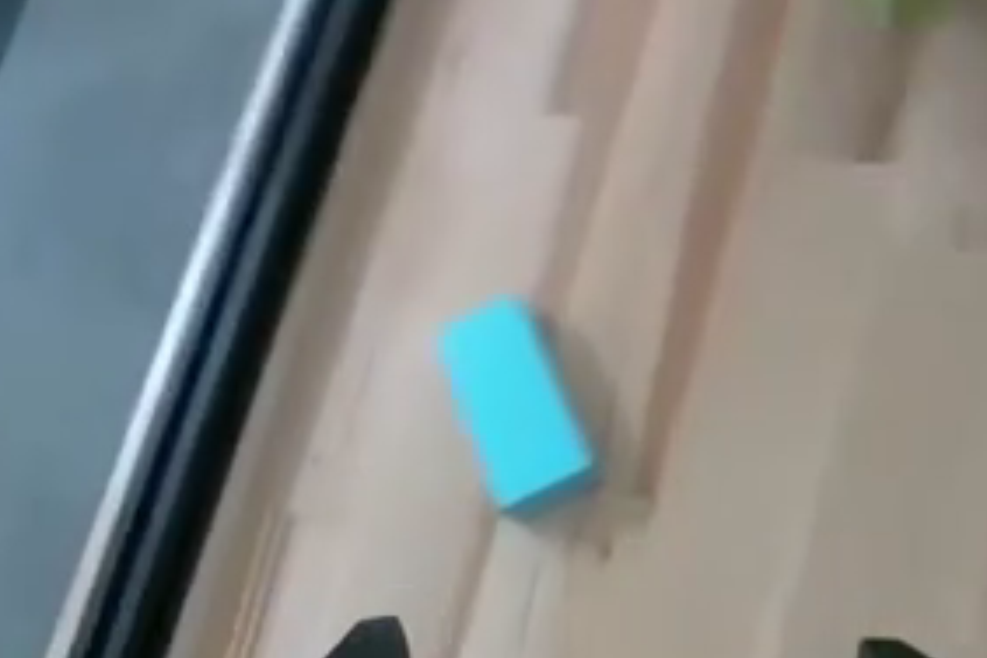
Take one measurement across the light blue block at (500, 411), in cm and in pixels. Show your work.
Actual span ≈ 3.0 cm
Opposite edges: (463, 426), (561, 387)
Apparent span = sqrt((561 - 463)^2 + (426 - 387)^2) = 105 px
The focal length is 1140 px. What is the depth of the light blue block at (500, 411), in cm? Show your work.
Distance = focal length * actual span / apparent span = 1140 * 3.0 / 105 = 32.6 cm
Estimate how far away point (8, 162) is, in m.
1.677
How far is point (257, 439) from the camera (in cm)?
35.9
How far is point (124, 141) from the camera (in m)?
1.622
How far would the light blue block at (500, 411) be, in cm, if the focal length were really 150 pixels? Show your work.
Distance = focal length * actual span / apparent span = 150 * 3.0 / 105 = 4.3 cm
